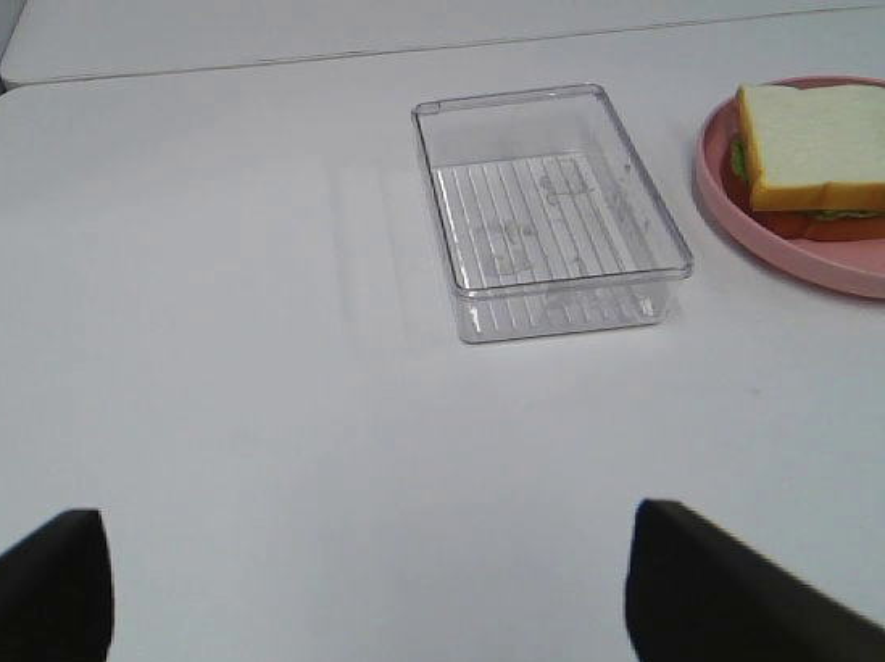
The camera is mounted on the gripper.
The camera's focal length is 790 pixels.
### How far is the plate at (789, 248) from my fingertips?
The gap is 17.5 in.

